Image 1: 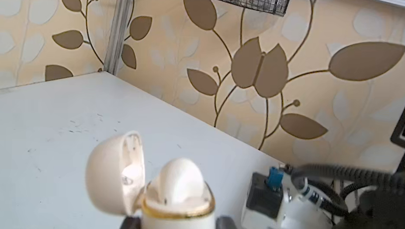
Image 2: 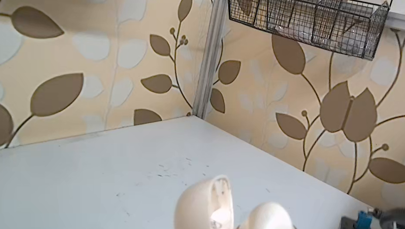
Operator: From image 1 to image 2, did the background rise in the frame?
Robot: no
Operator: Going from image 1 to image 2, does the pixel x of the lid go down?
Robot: no
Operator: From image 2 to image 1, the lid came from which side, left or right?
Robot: right
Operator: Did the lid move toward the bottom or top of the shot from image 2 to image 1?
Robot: top
